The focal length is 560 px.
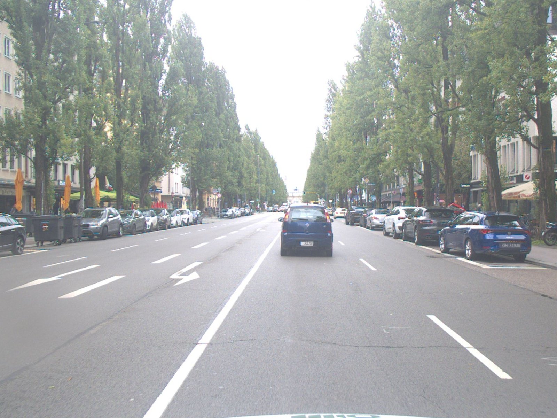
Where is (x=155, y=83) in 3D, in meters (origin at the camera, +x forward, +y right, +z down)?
(56.49, -12.20, -11.85)

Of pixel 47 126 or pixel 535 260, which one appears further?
pixel 47 126

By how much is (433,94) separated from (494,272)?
798 inches

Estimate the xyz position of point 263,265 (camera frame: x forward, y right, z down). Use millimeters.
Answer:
(14695, -382, 1415)

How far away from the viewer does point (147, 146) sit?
57.2 meters

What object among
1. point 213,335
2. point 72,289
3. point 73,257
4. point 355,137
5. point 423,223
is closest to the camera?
point 213,335

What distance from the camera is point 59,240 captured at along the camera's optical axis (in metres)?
26.1

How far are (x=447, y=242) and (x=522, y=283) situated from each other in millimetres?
7829

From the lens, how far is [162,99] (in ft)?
189

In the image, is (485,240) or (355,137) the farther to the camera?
(355,137)

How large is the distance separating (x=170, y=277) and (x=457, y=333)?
268 inches

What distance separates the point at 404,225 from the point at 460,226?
893 centimetres

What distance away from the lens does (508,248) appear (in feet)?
52.4

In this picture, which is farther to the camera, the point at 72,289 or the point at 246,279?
the point at 246,279

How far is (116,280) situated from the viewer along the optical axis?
1197 cm

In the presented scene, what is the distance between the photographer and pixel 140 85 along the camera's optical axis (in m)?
51.5

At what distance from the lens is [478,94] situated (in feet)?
84.9

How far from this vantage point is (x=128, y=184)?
61378 mm

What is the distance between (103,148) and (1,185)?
27.1 ft

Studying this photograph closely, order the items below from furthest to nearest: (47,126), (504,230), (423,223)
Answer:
1. (47,126)
2. (423,223)
3. (504,230)

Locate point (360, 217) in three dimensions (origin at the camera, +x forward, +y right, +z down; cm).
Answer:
(4859, 709, 68)

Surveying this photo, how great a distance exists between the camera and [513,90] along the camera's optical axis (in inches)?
772

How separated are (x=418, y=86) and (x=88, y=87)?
20.3 metres
